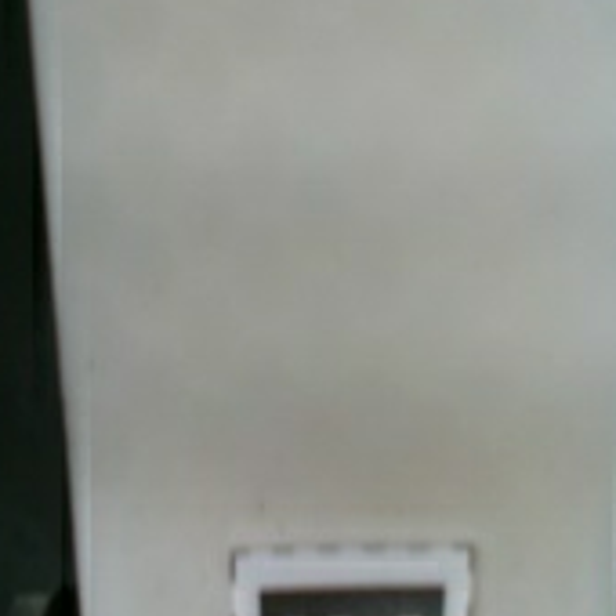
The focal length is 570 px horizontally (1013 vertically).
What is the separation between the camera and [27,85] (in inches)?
8.46

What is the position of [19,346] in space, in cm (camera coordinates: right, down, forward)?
(-11.7, 0.9, 23.1)

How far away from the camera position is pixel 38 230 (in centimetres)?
22.4

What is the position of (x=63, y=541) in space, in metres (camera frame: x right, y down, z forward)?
(-0.105, 0.057, 0.245)

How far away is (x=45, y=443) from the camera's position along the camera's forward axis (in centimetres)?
23.8

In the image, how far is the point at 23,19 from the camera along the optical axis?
0.211 m

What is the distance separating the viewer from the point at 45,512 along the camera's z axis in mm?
243

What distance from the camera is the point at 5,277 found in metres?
0.226

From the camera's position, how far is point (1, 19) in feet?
0.692

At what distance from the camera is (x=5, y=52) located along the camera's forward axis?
0.213m

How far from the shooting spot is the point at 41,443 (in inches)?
9.36
